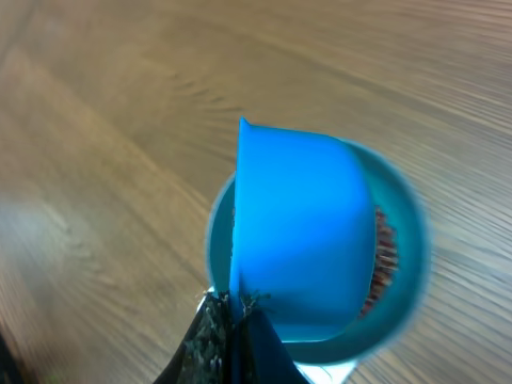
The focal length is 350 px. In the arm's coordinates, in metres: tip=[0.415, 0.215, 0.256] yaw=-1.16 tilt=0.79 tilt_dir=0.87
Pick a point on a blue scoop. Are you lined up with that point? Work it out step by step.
Blue scoop: at (303, 251)
Where the gripper would land if lowered straight down: (355, 294)
Gap right in the image ~ 0.017 m, after correcting for the viewing angle (in raw pixels, the point is left of the landing spot)
Gap up in the image ~ 0.018 m
Image right, in the arm's axes = (cos(yaw), sin(yaw)) = (cos(-1.16), sin(-1.16)) = (0.399, -0.917)
Image up, in the arm's axes = (-sin(yaw), cos(yaw)) = (0.917, 0.399)
Move = gap right * image right + gap up * image up = 0.017 * (0.399, -0.917) + 0.018 * (0.917, 0.399) = (0.023, -0.008) m
Target = tip + move = (0.415, 0.215) + (0.023, -0.008) = (0.438, 0.207) m
Distance to move = sqrt(0.023**2 + (-0.008)**2) = 0.024 m
Lined up (within 0.02 m)? 0.024 >= 0.02, so no
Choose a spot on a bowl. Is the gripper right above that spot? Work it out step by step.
Bowl: at (377, 329)
Where the gripper would land if lowered straight down: (355, 294)
Gap right in the image ~ 0.022 m
Gap up in the image ~ -0.023 m
Image right, in the arm's axes = (cos(yaw), sin(yaw)) = (cos(-1.16), sin(-1.16)) = (0.399, -0.917)
Image up, in the arm's axes = (-sin(yaw), cos(yaw)) = (0.917, 0.399)
Move = gap right * image right + gap up * image up = 0.022 * (0.399, -0.917) + (-0.023) * (0.917, 0.399) = (-0.012, -0.029) m
Target = tip + move = (0.415, 0.215) + (-0.012, -0.029) = (0.403, 0.186) m
Distance to move = sqrt((-0.012)**2 + (-0.029)**2) = 0.031 m
Lined up (within 0.02 m)? 0.031 >= 0.02, so no
